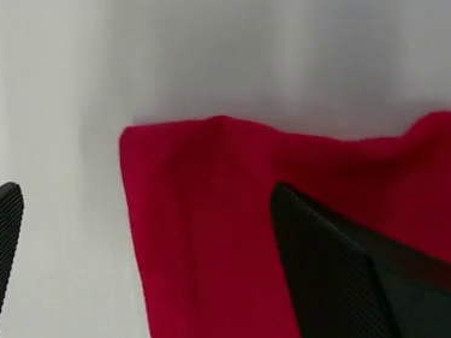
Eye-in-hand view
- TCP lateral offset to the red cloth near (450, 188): 81 mm right
